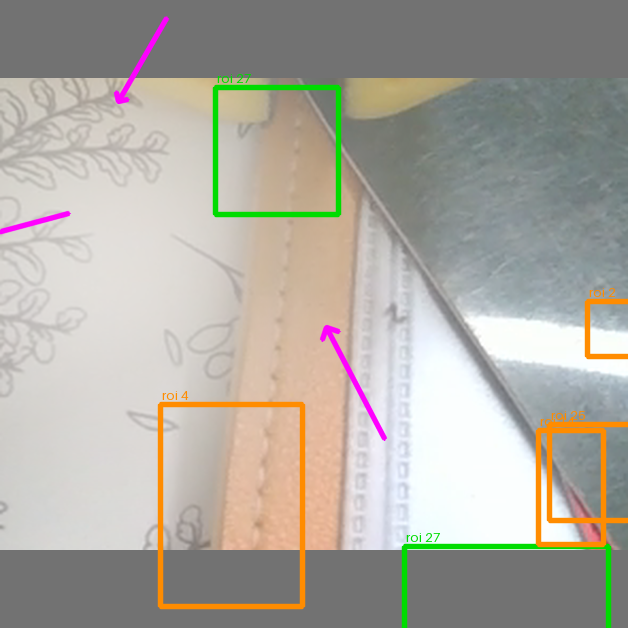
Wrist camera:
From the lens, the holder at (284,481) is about 7.9 cm away.
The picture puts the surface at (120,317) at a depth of 8.5 cm.
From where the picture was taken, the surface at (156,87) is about 8.2 cm away.
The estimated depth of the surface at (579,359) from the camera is 8.7 cm.
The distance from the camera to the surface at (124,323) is 8.5 cm.
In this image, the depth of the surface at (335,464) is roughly 8.0 cm.
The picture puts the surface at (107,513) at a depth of 7.8 cm.
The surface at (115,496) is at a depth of 7.9 cm.
